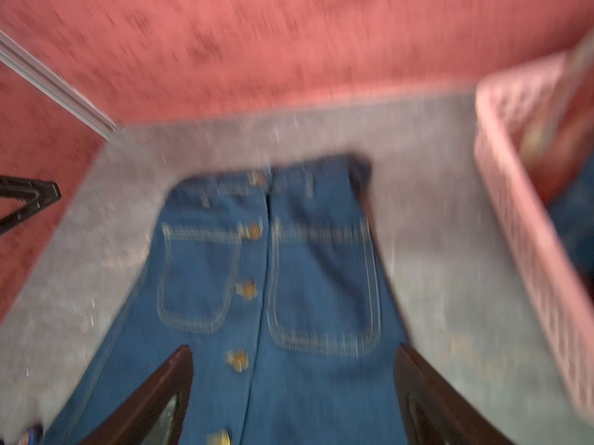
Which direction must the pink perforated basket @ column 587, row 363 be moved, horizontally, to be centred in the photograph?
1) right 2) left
2)
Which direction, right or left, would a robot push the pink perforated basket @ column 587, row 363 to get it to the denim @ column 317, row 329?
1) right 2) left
2)
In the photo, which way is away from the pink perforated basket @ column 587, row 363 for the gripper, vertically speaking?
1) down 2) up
2)
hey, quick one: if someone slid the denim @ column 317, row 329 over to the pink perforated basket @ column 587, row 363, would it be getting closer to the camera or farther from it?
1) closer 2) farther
1)
